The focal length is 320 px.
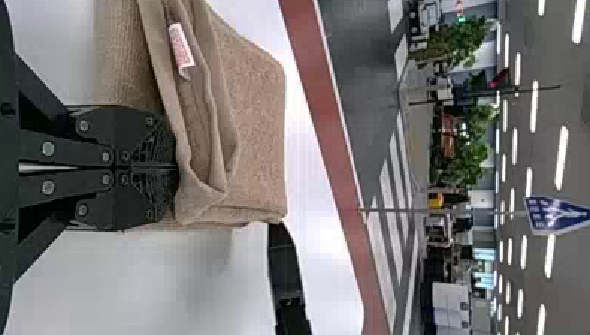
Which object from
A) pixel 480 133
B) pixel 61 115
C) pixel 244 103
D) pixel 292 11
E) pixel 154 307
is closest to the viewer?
pixel 61 115

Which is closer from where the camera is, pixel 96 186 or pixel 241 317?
pixel 96 186

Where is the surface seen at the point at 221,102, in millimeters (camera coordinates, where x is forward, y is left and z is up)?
(255, 58, 52)

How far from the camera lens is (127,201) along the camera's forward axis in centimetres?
18.0

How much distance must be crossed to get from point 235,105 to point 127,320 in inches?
7.77

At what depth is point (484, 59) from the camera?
25.613 feet

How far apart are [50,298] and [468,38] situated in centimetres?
919.1

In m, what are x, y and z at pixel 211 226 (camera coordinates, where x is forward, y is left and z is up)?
(0.302, 0.079, -0.055)

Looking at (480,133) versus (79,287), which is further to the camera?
(480,133)

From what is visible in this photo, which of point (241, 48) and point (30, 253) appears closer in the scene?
point (30, 253)

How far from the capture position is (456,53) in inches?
303.01

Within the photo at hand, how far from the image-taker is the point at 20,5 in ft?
0.602

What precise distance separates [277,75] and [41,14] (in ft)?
0.737

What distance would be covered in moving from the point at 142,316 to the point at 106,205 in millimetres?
126

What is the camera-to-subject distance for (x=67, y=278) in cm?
20.0

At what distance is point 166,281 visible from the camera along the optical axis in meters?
0.269

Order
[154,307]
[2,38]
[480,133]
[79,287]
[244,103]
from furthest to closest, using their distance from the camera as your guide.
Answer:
[480,133]
[244,103]
[154,307]
[79,287]
[2,38]

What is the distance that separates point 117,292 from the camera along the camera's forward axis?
22.9 cm

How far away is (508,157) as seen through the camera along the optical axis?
26.249ft

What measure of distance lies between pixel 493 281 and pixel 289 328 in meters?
10.245

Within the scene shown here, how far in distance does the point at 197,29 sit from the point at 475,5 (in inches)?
367.50

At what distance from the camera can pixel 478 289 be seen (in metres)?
8.579

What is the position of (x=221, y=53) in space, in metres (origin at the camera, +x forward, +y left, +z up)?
(0.291, 0.066, 0.104)
